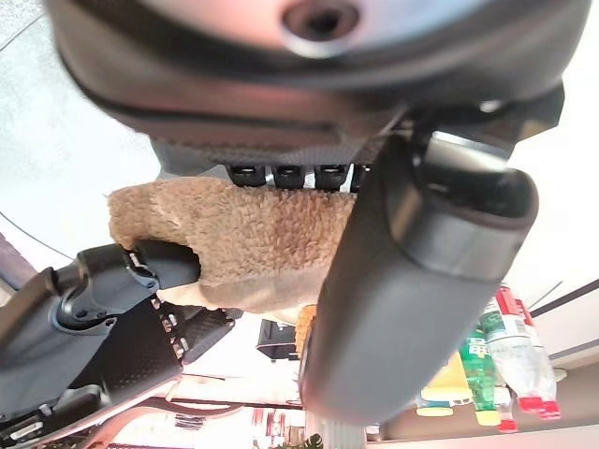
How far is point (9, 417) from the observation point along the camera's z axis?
0.479 ft

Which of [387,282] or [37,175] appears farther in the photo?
[37,175]

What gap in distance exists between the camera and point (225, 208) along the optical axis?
0.145 metres

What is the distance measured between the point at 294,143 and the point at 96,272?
12.1 cm

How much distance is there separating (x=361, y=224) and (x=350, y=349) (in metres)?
0.033

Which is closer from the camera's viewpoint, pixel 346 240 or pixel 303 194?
pixel 346 240

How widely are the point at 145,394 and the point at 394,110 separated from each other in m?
0.219

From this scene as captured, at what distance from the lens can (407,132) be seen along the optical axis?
6.1cm

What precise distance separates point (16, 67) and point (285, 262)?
2.865ft

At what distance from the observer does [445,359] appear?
7.4 centimetres

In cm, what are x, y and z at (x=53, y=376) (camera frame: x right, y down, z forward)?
(-13.2, 7.0, 14.3)

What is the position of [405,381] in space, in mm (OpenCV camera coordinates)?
(25, 39, 78)

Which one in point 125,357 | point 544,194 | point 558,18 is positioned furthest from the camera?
point 544,194

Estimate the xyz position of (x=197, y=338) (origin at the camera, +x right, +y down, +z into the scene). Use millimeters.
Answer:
(-86, 73, 209)

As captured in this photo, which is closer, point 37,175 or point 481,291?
point 481,291

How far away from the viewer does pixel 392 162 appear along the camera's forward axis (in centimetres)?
6.1

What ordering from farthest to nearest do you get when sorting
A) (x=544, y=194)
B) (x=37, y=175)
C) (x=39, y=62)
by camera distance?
(x=37, y=175), (x=39, y=62), (x=544, y=194)

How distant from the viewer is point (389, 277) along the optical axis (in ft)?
0.201

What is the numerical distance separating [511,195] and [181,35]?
0.210 ft

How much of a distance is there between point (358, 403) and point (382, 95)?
0.083 meters

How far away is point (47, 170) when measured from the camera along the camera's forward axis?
832 mm

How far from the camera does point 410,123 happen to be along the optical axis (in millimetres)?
60

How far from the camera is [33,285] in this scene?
5.04 inches
